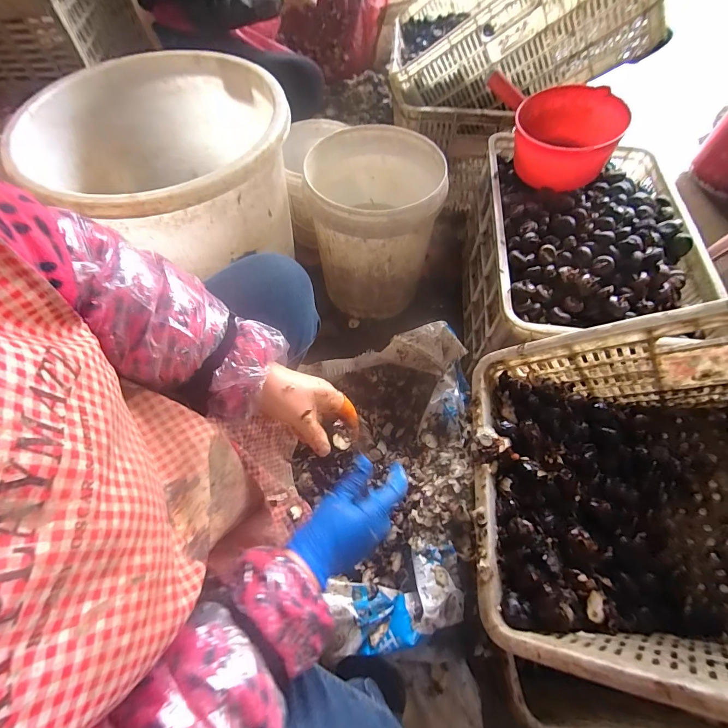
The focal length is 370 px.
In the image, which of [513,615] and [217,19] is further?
[217,19]

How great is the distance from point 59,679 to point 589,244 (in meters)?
0.838

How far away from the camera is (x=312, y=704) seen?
0.316 metres

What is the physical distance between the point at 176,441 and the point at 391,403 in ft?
1.676

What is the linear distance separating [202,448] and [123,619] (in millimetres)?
150

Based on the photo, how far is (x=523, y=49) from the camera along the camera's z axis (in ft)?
2.899

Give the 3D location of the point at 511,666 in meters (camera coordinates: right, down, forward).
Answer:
(0.173, 0.356, 0.431)

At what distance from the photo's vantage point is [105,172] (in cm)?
81.8

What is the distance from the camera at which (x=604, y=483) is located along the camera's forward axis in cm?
52.6

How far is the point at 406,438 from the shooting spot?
0.762 metres

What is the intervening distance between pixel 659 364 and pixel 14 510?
0.637m

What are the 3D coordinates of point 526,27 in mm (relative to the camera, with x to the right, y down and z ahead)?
(376, -778, 844)

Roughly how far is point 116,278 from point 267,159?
1.247 feet

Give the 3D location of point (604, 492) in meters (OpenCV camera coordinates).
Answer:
(0.343, 0.183, 0.522)

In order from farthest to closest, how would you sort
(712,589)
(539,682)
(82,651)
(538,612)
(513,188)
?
(513,188), (539,682), (712,589), (538,612), (82,651)

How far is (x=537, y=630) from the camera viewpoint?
0.409m

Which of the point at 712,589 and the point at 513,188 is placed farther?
the point at 513,188

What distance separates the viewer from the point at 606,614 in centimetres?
43.8

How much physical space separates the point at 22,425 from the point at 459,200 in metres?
1.266

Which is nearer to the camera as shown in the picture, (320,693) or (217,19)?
(320,693)

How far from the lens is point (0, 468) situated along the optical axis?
14.6cm

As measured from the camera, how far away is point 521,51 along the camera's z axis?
0.886 meters

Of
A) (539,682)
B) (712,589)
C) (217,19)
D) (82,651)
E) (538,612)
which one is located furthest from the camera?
(217,19)
